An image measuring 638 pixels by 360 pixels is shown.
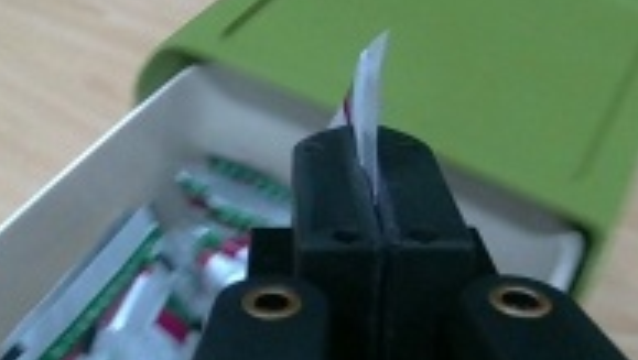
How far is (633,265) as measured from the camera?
0.331 meters

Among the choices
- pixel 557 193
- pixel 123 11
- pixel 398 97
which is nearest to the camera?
pixel 557 193

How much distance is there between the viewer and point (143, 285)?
0.232m

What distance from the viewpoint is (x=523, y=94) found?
0.217 meters

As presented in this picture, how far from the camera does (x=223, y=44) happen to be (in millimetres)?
221

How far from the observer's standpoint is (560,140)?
203mm

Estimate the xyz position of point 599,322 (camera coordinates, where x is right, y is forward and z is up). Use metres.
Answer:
(0.118, 0.311, -0.060)

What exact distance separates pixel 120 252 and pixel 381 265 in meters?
0.163

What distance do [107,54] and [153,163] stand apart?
206 mm

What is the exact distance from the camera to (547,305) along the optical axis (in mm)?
75

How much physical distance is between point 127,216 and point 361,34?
3.79 inches

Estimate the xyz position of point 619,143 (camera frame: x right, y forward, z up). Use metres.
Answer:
(0.082, 0.200, 0.010)

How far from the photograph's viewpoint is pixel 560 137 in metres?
0.204

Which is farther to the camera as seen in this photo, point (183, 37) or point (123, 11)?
point (123, 11)

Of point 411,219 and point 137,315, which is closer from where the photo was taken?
point 411,219

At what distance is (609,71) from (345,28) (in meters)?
0.084

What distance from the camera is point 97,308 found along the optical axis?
0.720 ft

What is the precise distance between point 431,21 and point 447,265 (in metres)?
0.174

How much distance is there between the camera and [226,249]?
0.759 feet

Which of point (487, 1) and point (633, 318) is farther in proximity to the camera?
point (633, 318)

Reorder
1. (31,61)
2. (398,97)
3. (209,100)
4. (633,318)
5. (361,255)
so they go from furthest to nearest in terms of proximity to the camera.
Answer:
(31,61)
(633,318)
(209,100)
(398,97)
(361,255)

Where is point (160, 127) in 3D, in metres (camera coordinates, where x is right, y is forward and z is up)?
(-0.051, 0.229, 0.017)
